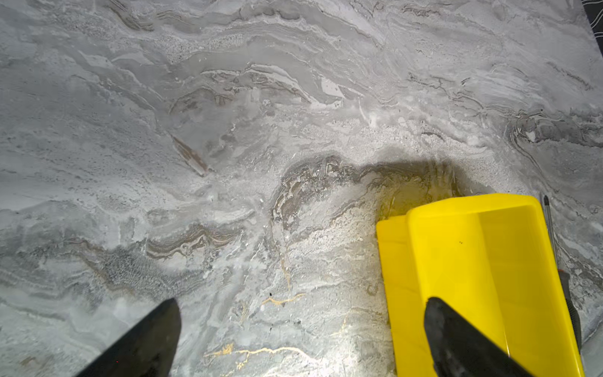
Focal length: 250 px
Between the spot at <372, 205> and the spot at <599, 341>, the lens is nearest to the spot at <372, 205>.
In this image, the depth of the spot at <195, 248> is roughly 24.9 cm.
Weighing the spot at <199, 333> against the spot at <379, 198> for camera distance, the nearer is the spot at <199, 333>.
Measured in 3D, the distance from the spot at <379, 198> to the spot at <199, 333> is 23.2 cm.
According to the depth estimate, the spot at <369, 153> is 31.7 cm from the camera.
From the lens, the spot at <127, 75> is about 25.7 cm away.
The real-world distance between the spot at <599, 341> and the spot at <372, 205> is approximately 39.7 cm.
